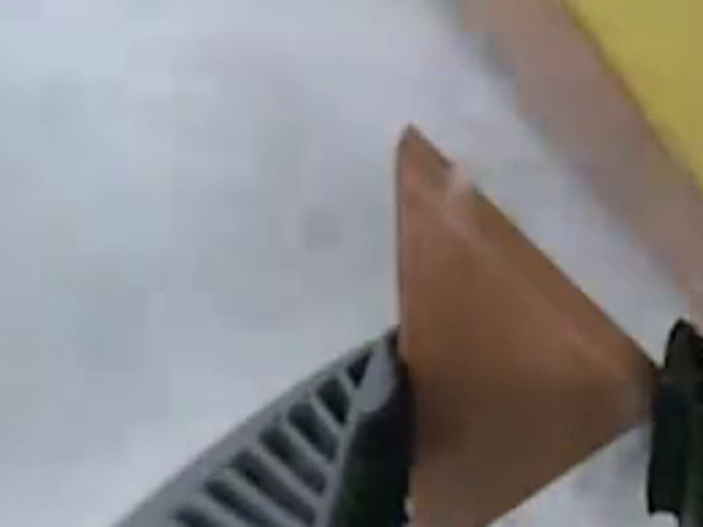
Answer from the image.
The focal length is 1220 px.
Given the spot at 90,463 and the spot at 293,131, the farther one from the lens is the spot at 90,463.
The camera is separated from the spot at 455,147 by one hundred forty-seven millimetres.
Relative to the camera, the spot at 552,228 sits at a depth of one hundred fifty-three millimetres.
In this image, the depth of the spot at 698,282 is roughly one hundred fifty-four millimetres.
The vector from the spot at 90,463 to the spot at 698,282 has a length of ninety millimetres.
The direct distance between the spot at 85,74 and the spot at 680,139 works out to sixty-nine millimetres.
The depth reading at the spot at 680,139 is one hundred thirty-five millimetres.
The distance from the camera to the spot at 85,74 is one hundred forty-five millimetres.
